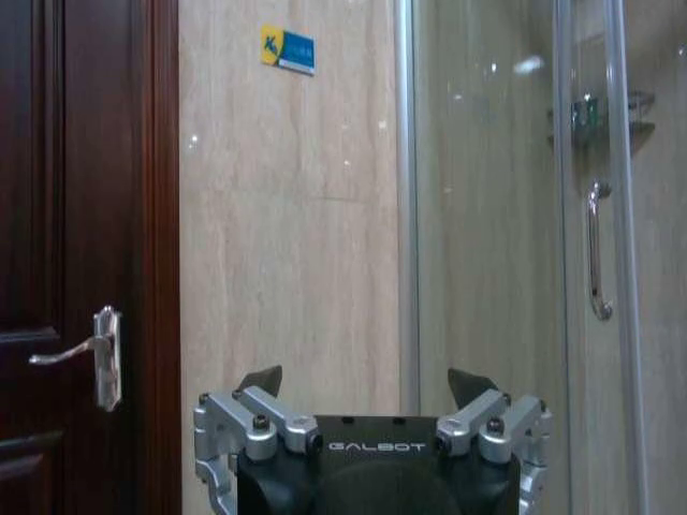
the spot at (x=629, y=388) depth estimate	19.9 inches
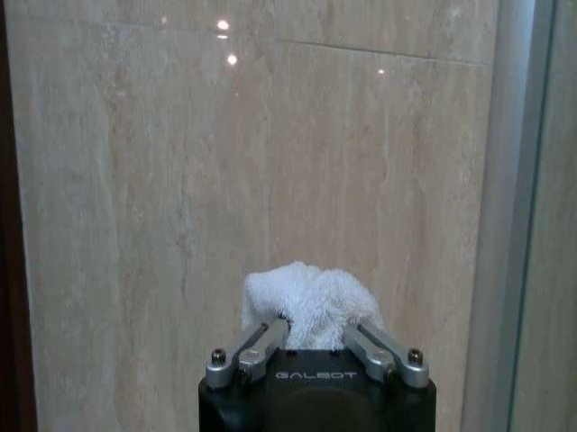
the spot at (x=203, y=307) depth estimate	12.8 inches
